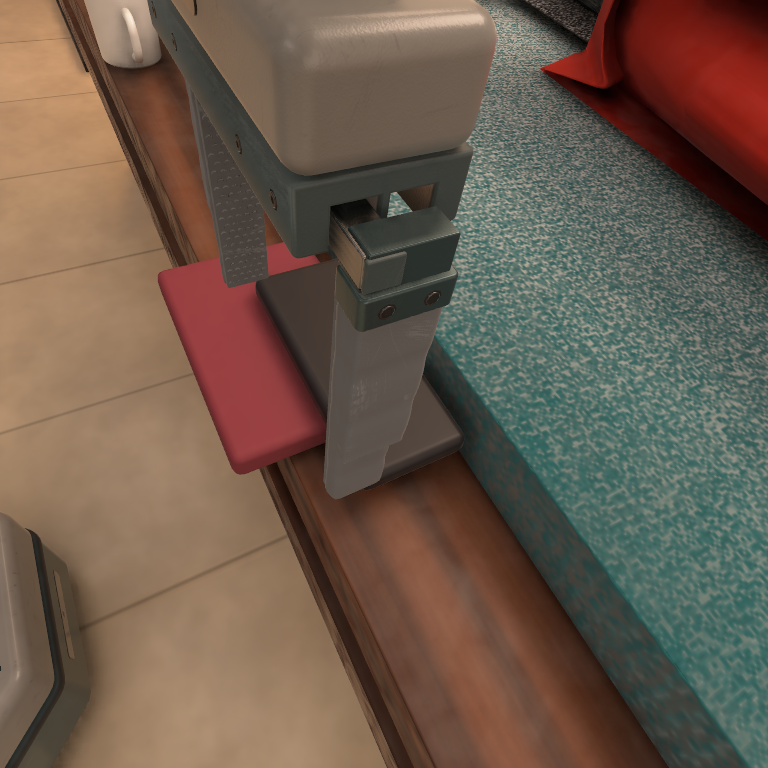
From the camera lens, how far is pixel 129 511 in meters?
1.008

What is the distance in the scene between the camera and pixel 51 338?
1.223 m

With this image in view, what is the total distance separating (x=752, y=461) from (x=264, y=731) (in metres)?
0.811

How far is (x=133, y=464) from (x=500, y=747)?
0.946 m

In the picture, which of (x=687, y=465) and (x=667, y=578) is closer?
(x=667, y=578)

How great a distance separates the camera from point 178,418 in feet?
3.735

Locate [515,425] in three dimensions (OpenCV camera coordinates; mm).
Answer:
(94, 30, 372)

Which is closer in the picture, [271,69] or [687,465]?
[271,69]

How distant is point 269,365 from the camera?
0.433m

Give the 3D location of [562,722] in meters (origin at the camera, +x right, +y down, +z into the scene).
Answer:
(0.114, 0.216, 0.333)

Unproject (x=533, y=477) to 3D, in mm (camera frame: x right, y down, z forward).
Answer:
(101, 63, 353)

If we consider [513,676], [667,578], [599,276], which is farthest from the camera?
[599,276]

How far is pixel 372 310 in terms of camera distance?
0.401ft

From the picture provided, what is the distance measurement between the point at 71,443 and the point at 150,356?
10.16 inches

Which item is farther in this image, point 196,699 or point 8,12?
point 8,12

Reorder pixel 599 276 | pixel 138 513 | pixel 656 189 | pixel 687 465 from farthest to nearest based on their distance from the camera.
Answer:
pixel 138 513 → pixel 656 189 → pixel 599 276 → pixel 687 465

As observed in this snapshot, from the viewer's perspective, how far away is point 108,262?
54.60 inches

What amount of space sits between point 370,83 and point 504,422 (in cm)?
30.1

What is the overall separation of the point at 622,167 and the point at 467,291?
305mm

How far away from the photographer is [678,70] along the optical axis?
1.686 feet

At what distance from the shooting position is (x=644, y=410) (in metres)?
0.394

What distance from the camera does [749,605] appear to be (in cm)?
31.5

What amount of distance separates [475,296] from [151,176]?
1.617ft
